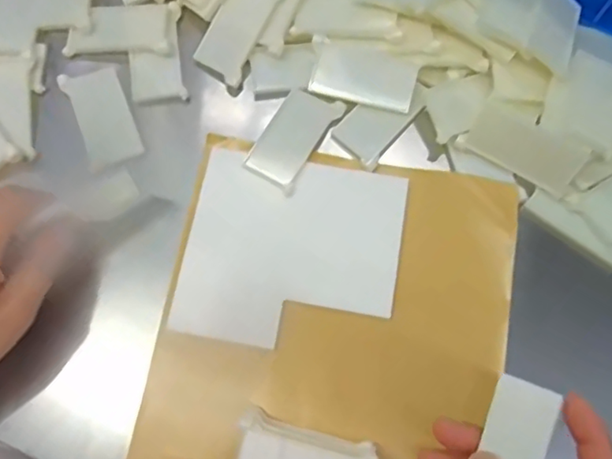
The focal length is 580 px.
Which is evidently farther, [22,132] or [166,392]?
[22,132]

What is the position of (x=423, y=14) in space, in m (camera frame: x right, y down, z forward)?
(0.081, -0.147, 0.394)

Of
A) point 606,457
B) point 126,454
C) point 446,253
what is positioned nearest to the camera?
point 606,457

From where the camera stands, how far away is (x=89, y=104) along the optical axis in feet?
1.282

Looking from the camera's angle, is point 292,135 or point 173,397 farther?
point 292,135

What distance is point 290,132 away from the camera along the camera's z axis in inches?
15.38

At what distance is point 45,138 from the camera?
1.282ft

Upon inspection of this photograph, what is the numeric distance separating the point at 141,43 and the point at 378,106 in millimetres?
174

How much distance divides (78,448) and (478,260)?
26.6 centimetres

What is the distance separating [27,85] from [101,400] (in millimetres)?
219

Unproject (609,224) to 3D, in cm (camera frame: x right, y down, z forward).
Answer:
(19.5, -0.3, 37.2)

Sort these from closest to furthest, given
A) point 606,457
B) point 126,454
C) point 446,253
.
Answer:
point 606,457 < point 126,454 < point 446,253

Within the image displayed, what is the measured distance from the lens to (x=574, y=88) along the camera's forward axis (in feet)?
1.234

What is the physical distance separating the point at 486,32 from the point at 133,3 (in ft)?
0.819

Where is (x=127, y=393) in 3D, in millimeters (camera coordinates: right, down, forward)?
(-106, 98, 343)

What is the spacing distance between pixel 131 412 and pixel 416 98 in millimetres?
271

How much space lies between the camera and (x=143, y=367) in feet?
1.137

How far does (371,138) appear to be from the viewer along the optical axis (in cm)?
39.3

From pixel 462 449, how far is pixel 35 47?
37.9 cm

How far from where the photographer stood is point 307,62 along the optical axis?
1.307 ft

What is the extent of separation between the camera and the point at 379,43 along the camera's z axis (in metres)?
0.397

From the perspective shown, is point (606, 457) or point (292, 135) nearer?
point (606, 457)

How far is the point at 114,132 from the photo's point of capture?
15.30 inches
